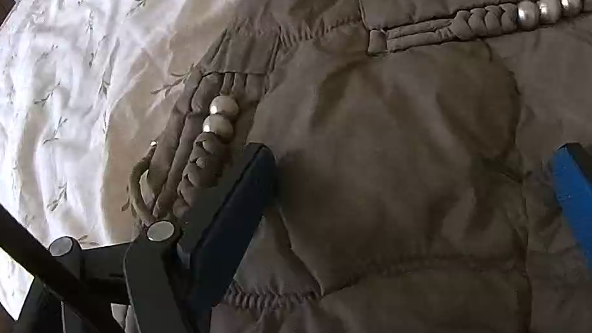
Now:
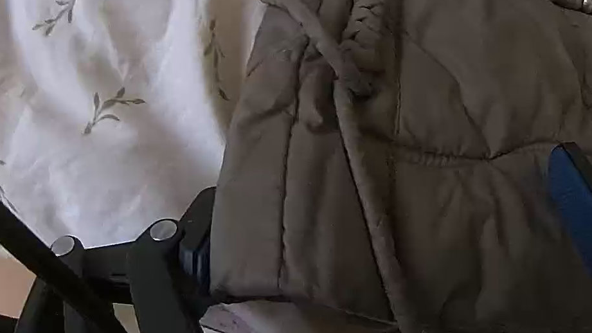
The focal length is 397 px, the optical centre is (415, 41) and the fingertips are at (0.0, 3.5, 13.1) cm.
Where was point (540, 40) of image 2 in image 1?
[396, 124]
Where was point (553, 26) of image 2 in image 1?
[431, 90]
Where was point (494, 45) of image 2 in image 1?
[320, 161]
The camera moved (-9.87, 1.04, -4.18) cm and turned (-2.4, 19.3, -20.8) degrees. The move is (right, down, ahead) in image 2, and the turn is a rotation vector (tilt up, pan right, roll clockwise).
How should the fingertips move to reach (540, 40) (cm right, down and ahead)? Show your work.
Same point in image 1: (396, 124)
Lens distortion: small
Corrected for the turn = (396, 124) rotated by (2.4, -19.3, 20.8) degrees = (229, 75)
Parallax in x = 229 - 540 = -311 px
Pixels from centre = 229 - 415 = -186 px
Depth = (focal length * move right - pixels from centre * move ahead) / parallax = (397 * (-9.87) - (-186) * (-4.18)) / (-311) = (-3918.39 - 777.48) / (-311) = -4695.87 / (-311) = 15.1 cm
Right of the camera: about 4.9 cm
Down from the camera: about -0.1 cm
Offset = (right, down, depth) - fingertips = (4.9, -0.1, 15.1) - (0.0, 3.5, 13.1) = (4.9, -3.6, 2.0) cm
Would the fingertips close on that exact spot? no
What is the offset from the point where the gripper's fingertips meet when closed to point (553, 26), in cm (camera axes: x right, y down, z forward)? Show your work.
Same point in image 1: (431, 90)
Lens distortion: small
Corrected for the turn = (431, 90) rotated by (2.4, -19.3, 20.8) degrees = (280, 53)
Parallax in x = 280 - 553 = -273 px
Pixels from centre = 280 - 415 = -135 px
Depth = (focal length * move right - pixels from centre * move ahead) / parallax = (397 * (-9.87) - (-135) * (-4.18)) / (-273) = (-3918.39 - 564.3) / (-273) = -4482.69 / (-273) = 16.4 cm
Right of the camera: about 6.0 cm
Down from the camera: about -0.6 cm
Offset = (right, down, depth) - fingertips = (6.0, -0.6, 16.4) - (0.0, 3.5, 13.1) = (6.0, -4.1, 3.3) cm
Would the fingertips close on that exact spot? no
